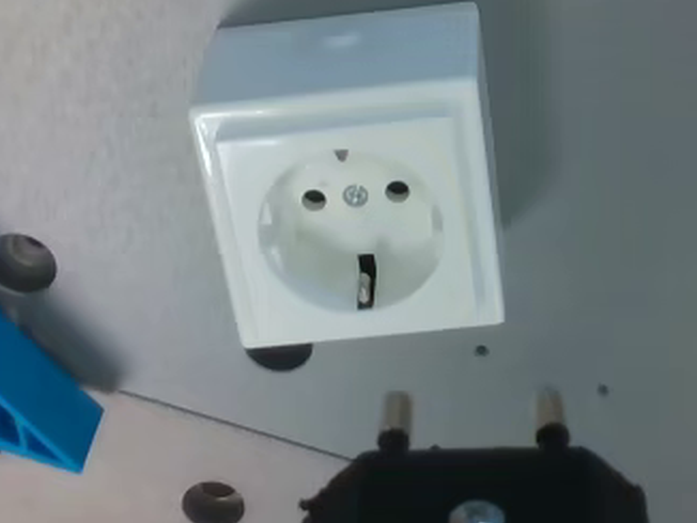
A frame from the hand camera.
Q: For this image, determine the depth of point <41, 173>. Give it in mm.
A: 336
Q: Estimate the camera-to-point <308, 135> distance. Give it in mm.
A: 270
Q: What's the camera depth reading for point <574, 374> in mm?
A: 350
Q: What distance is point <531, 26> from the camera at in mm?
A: 302
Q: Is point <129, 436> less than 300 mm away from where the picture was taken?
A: No.
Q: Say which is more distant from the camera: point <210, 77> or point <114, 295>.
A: point <114, 295>
